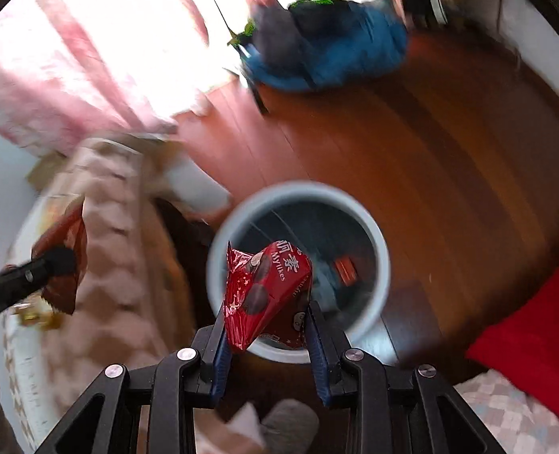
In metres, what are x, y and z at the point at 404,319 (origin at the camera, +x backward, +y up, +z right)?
(-0.489, -0.208, 0.292)

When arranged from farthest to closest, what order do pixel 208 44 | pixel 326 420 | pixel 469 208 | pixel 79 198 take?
pixel 208 44
pixel 469 208
pixel 326 420
pixel 79 198

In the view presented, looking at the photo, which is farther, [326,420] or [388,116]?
[388,116]

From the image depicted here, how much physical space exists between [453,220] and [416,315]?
264mm

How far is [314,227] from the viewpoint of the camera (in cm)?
45.0

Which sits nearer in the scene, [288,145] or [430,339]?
[430,339]

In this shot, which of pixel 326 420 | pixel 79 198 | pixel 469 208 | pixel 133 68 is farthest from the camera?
pixel 133 68

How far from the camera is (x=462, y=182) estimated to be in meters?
0.55

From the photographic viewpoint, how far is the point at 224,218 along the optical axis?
72.2 centimetres

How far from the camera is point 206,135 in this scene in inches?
34.77

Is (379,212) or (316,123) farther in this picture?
(316,123)

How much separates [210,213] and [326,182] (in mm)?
345

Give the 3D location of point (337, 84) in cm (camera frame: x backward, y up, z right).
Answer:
(-73.8, 49.9, 20.4)

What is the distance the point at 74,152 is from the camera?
1.115 ft

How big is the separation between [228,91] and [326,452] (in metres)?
1.32

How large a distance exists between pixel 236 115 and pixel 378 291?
83.3cm

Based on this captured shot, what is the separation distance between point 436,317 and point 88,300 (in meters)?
0.66

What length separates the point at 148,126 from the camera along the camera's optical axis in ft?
2.95

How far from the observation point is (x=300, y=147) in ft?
2.40

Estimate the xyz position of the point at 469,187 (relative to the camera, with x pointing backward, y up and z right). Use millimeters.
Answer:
(-538, 123, 535)

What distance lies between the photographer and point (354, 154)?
672 mm

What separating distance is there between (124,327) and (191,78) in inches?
37.21

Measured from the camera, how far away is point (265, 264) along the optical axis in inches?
4.09
